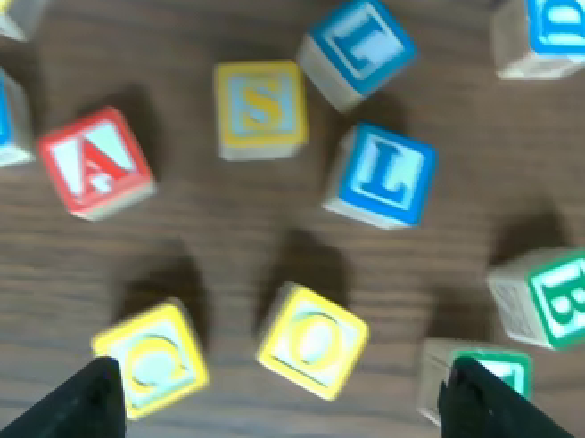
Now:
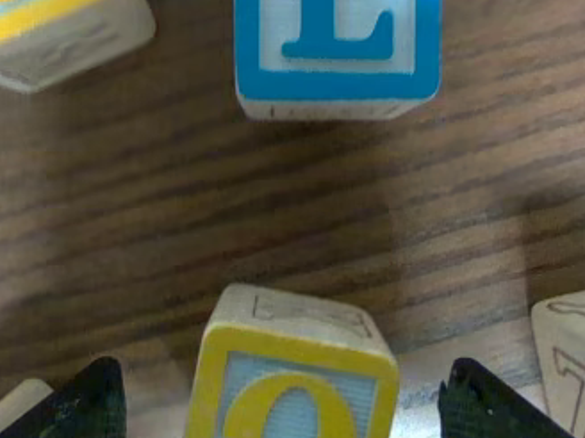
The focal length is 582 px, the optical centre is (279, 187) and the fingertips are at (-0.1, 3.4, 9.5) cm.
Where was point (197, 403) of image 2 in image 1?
[279, 318]
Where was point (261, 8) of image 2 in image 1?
[357, 166]
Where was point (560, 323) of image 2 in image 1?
[436, 343]
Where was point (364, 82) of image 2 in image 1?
[388, 209]
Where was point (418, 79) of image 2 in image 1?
[410, 215]
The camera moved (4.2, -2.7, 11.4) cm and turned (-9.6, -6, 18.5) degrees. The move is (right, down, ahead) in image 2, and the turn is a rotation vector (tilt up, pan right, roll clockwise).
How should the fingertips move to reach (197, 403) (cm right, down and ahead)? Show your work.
Same point in image 1: (279, 318)
Lens distortion: small
Without the rotation = (279, 318) rotated by (9.6, 6, -18.5) degrees = (364, 204)
Shift in y = 204 - 403 = -199 px
Pixels from centre = 204 - 187 = 17 px
Depth = (focal length * move down - pixels from centre * move ahead) / shift = (582 * (-2.7) - 17 * 11.4) / (-199) = (-1571.4 - 193.8) / (-199) = -1765.2 / (-199) = 8.9 cm
Right of the camera = (x - centre x) * depth / focal length = (197 - 279) * 8.9 / 582 = -1.3 cm
Down from the camera = (y - centre y) * depth / focal length = (403 - 187) * 8.9 / 582 = 3.3 cm
From the fingertips = (right, down, depth) - fingertips = (-1.3, 3.3, 8.9) - (-0.1, 3.4, 9.5) = (-1.2, -0.1, -0.6) cm
Between the fingers? yes
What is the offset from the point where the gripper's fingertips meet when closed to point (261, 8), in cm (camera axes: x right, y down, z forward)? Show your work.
Same point in image 1: (357, 166)
Lens distortion: small
Without the rotation = (357, 166) rotated by (9.6, 6, -18.5) degrees = (395, 32)
Shift in x = 395 - 261 = 134 px
Pixels from centre = 395 - 279 = 116 px
Depth = (focal length * move right - pixels from centre * move ahead) / shift = (582 * 4.2 - 116 * 11.4) / 134 = (2444.4 - 1322.4) / 134 = 1122 / 134 = 8.4 cm
Right of the camera = (x - centre x) * depth / focal length = (261 - 279) * 8.4 / 582 = -0.3 cm
Down from the camera = (y - centre y) * depth / focal length = (8 - 187) * 8.4 / 582 = -2.6 cm
From the fingertips = (right, down, depth) - fingertips = (-0.3, -2.6, 8.4) - (-0.1, 3.4, 9.5) = (-0.2, -6.0, -1.1) cm
Between the fingers? no
